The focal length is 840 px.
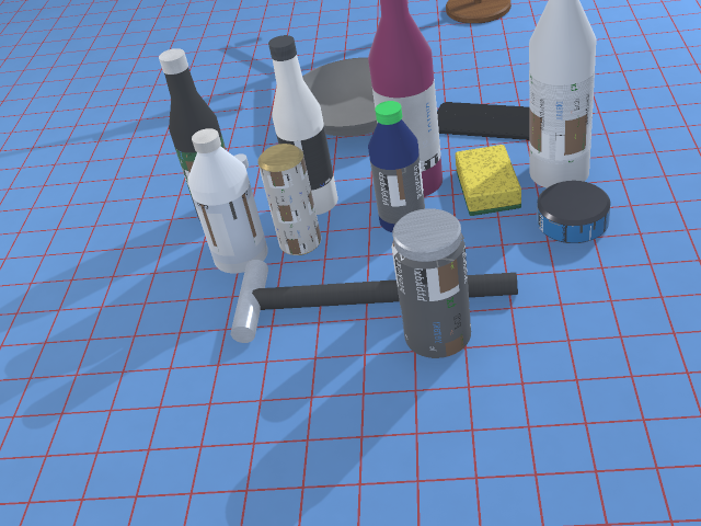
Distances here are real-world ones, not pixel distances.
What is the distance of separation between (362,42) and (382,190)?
1.716ft

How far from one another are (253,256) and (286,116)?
0.173 metres

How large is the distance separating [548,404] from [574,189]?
0.305 m

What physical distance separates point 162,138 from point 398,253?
61.5cm

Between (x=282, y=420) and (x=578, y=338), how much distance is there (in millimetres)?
318

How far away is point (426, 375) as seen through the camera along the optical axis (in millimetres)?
866

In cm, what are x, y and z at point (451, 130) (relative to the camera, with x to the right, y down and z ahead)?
(14.3, -18.6, 118.6)

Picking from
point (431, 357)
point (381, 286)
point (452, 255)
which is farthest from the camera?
point (381, 286)

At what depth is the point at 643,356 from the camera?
2.764 ft

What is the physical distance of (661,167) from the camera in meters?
1.068

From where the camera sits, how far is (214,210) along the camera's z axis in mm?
968

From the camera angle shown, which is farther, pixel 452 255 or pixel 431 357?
pixel 431 357

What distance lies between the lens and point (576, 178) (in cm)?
105.5

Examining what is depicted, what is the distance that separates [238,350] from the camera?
3.060 feet

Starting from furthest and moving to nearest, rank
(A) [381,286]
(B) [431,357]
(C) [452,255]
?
(A) [381,286]
(B) [431,357]
(C) [452,255]

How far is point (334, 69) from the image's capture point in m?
1.303

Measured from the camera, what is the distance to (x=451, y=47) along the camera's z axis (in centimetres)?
138.3

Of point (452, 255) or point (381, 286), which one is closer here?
point (452, 255)

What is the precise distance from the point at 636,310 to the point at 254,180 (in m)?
0.548

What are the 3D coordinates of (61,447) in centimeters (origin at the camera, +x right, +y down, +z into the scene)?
(-29.3, 18.8, 86.5)

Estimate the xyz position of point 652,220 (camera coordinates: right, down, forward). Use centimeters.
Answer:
(35.9, -5.0, 99.4)

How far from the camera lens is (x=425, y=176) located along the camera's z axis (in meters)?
1.073
